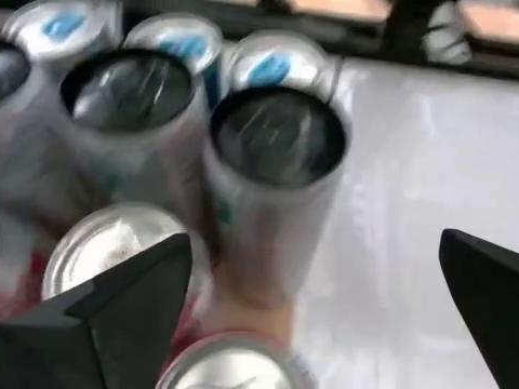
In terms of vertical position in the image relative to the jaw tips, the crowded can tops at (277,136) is further up.
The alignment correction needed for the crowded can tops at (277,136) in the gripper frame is 11 mm to the left and 29 mm up.
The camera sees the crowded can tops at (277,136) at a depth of 134 mm.
